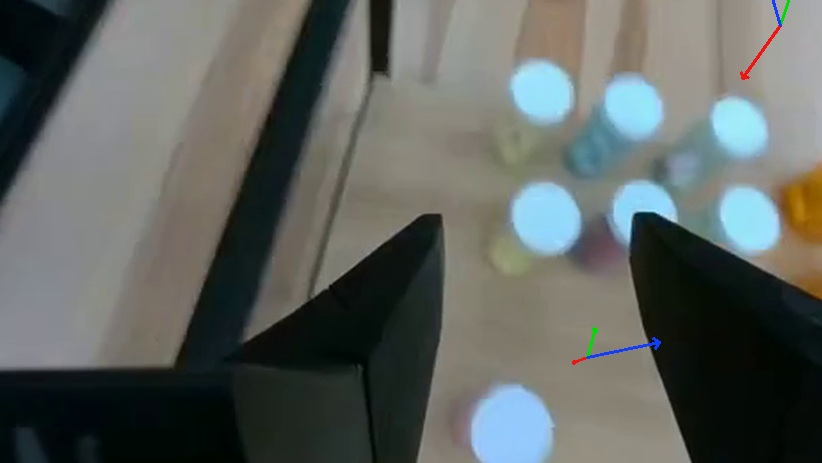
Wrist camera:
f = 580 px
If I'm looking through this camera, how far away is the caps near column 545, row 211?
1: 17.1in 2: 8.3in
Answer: 2
